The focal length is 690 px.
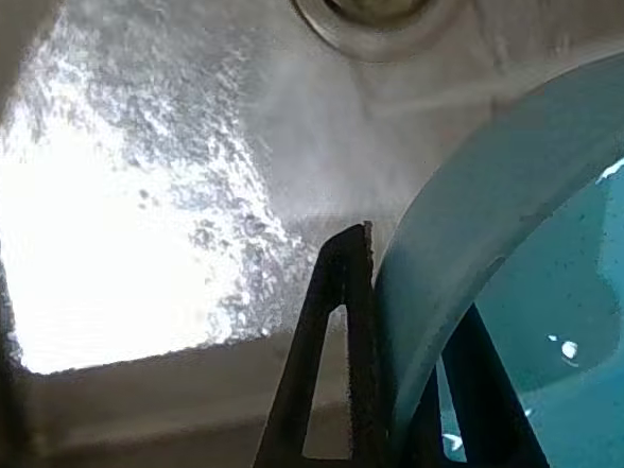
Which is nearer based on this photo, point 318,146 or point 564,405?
point 564,405

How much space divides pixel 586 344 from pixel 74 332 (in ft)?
1.03

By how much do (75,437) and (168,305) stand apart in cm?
9.6

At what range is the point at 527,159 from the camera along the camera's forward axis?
0.10m

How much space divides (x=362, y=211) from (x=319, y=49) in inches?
4.01

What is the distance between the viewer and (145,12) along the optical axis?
0.38 metres

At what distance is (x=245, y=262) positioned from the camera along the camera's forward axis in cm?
42.3

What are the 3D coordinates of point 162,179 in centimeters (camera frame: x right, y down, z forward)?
(-8.6, -3.1, 40.1)

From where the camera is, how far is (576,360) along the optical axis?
0.16m

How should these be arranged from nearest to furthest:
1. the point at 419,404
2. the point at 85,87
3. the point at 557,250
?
the point at 419,404 → the point at 557,250 → the point at 85,87

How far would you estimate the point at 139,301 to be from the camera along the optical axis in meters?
0.41

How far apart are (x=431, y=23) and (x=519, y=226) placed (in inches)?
14.55

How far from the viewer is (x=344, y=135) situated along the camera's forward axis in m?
0.43

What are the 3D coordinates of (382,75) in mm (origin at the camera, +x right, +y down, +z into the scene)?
(43, -96, 427)

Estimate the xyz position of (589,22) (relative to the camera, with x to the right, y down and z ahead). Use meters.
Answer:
(0.180, -0.136, 0.457)

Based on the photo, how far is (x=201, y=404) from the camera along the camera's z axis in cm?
41.8

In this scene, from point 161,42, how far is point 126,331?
0.17 metres

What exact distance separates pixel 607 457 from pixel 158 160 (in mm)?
300

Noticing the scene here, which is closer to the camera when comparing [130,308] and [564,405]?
[564,405]

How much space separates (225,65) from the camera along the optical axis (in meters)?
0.40

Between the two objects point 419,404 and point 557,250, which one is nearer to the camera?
point 419,404

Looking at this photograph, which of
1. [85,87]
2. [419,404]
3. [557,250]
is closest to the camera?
[419,404]

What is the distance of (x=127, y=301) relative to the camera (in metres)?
0.41
